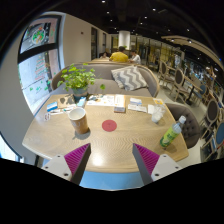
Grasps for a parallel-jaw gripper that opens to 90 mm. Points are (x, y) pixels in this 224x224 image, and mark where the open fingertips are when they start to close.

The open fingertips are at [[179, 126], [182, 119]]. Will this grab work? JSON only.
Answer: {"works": true}

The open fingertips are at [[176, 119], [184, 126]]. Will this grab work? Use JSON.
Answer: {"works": true}

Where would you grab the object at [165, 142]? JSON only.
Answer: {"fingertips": [[176, 118], [184, 128]]}

